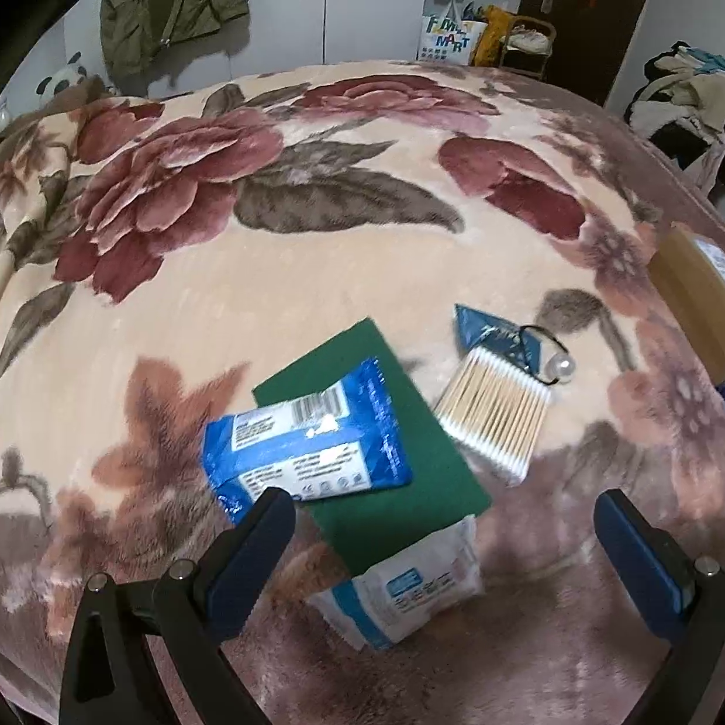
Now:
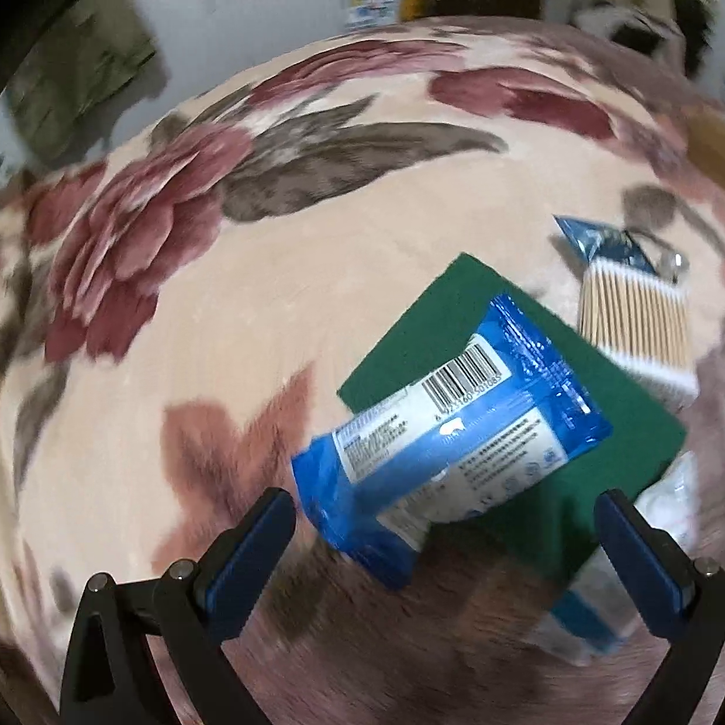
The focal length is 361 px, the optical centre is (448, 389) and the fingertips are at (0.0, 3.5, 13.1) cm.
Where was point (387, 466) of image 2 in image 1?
[253, 446]
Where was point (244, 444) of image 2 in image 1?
[185, 404]
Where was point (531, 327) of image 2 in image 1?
[381, 388]
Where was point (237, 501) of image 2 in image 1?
[168, 442]
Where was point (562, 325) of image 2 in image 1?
[415, 393]
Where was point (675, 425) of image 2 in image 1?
[483, 494]
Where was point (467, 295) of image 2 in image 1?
[353, 351]
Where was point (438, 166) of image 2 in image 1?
[401, 231]
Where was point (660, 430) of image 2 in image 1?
[467, 493]
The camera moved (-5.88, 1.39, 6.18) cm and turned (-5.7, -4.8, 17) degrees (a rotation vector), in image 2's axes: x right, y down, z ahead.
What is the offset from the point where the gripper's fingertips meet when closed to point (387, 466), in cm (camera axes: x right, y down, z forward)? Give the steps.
Same point in image 1: (253, 446)
Lens distortion: too large to triangulate
Depth by eye ≈ 12.7 cm
Right of the camera = (x - centre x) × depth / focal length = (387 - 448) × 12.7 / 361 = -2.1 cm
Down from the camera = (y - centre y) × depth / focal length = (466 - 389) × 12.7 / 361 = 2.7 cm
From the fingertips = (right, down, depth) - fingertips = (-2.1, 2.7, 12.7) - (0.0, 3.5, 13.1) = (-2.1, -0.8, -0.4) cm
Between the fingers? maybe
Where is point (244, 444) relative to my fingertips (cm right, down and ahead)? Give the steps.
Same point in image 1: (185, 404)
Lens distortion: too large to triangulate
Depth by eye ≈ 18.5 cm
Right of the camera ≈ -11.9 cm
Down from the camera ≈ 3.2 cm
From the fingertips = (right, down, depth) - fingertips = (-11.9, 3.2, 18.5) - (0.0, 3.5, 13.1) = (-11.9, -0.3, 5.4) cm
Between the fingers? no
